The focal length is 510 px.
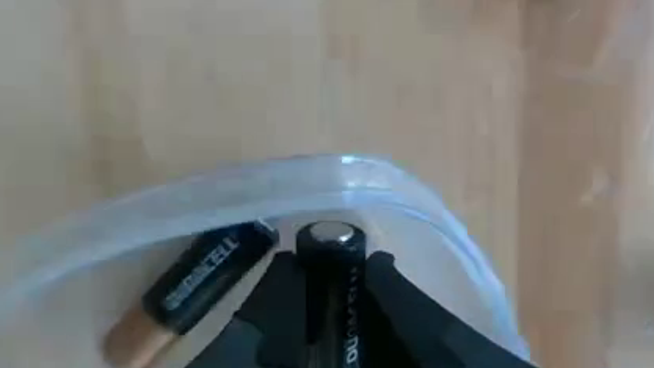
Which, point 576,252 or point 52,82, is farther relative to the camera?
point 576,252

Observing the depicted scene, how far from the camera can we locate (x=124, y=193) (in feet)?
0.373

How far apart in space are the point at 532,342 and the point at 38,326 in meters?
0.125

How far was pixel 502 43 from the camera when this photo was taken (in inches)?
4.56

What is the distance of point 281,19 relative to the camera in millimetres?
109

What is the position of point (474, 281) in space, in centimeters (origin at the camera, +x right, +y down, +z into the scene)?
(3.7, 2.4, 12.9)

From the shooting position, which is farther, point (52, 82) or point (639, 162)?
point (639, 162)

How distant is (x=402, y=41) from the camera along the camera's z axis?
11.3cm

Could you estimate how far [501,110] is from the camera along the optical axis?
0.120 metres

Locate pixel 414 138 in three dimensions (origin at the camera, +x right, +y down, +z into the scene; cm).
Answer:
(2.0, -1.0, 11.9)

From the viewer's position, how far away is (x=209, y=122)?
112 millimetres

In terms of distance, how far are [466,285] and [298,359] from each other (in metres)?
0.073

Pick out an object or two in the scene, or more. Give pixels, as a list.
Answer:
- clear round cup (104,262)

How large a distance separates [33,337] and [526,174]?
126mm

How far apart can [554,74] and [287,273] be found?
0.077 metres

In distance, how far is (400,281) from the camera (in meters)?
0.090

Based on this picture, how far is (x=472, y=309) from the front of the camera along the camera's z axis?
130 mm
